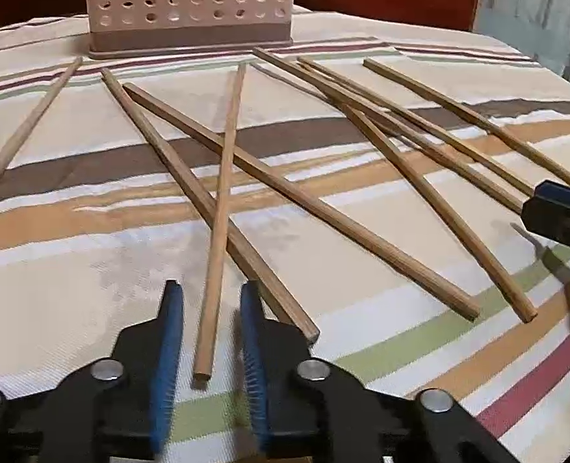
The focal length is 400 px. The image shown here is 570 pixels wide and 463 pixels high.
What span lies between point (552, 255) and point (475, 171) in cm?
6.7

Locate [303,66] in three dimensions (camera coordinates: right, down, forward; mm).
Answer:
(18, -129, 298)

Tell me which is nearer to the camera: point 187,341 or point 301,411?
point 301,411

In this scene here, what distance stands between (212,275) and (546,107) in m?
0.375

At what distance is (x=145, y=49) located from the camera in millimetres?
292

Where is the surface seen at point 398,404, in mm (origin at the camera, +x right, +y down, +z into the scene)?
(23, 34, 71)

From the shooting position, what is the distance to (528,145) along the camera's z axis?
243 mm

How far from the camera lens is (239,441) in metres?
0.101

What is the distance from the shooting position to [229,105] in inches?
9.30

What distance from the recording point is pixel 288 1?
0.309 meters

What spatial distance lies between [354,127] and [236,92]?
0.261ft

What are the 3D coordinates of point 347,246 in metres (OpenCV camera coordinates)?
(0.026, 0.006, 0.163)

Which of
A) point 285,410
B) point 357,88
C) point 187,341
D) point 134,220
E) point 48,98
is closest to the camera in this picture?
point 285,410

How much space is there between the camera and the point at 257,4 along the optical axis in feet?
0.978

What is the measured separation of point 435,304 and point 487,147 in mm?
151

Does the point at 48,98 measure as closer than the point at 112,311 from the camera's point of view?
No

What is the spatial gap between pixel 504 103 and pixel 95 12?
1.176 ft

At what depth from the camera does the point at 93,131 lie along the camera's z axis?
0.202 metres

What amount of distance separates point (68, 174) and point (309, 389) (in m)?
0.157

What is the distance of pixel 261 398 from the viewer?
0.234 feet

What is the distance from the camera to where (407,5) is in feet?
2.132

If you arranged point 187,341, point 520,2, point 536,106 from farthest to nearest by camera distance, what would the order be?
point 520,2
point 536,106
point 187,341

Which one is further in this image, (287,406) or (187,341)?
(187,341)
